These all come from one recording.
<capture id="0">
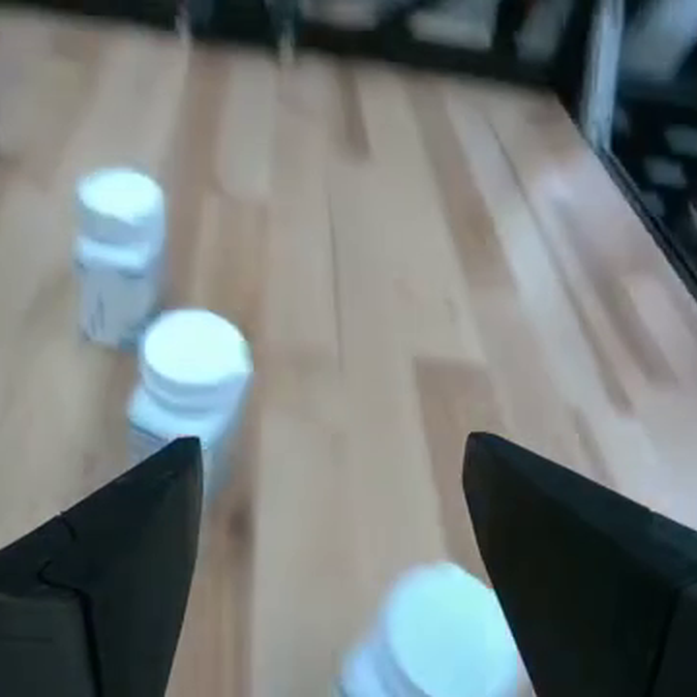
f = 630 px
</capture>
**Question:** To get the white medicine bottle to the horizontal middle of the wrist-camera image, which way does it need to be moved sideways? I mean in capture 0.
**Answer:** right

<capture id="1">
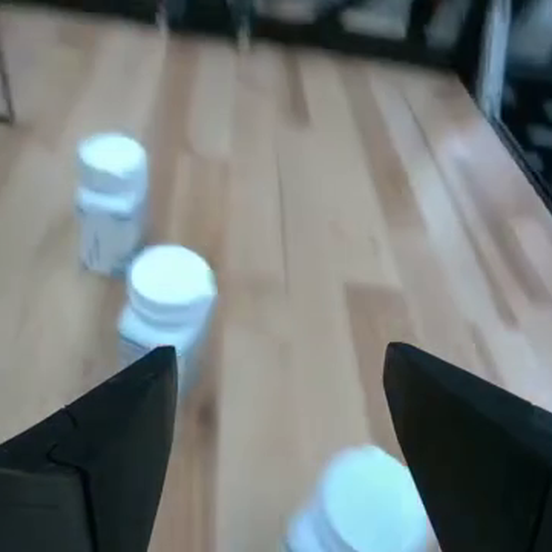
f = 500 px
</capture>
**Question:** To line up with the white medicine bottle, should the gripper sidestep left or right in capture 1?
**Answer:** left

